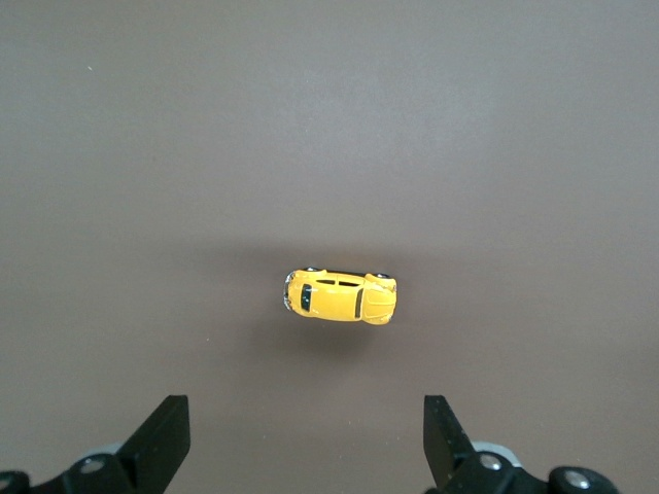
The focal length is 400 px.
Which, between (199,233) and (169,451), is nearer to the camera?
(169,451)

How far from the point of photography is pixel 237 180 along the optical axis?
1.268ft

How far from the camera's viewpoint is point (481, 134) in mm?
372

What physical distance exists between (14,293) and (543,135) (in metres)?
0.553

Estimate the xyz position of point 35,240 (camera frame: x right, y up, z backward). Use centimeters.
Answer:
(-30.3, 1.1, -40.3)

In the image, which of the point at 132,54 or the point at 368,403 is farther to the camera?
the point at 368,403

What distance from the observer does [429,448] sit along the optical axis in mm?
138

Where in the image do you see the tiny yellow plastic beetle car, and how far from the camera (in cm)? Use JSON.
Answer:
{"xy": [340, 294], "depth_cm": 37.0}

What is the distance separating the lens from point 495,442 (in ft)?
1.408

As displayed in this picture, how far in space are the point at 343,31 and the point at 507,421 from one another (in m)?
0.426

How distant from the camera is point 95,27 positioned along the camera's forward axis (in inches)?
14.35

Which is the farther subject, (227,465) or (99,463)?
(227,465)

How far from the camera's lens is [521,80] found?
1.189ft

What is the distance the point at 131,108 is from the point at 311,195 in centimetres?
19.0

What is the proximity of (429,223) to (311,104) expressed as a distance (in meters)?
0.160

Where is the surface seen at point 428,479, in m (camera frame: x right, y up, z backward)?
(0.107, -0.253, -0.440)

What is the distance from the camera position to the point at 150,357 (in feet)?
1.387

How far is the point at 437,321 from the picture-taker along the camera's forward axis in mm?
407
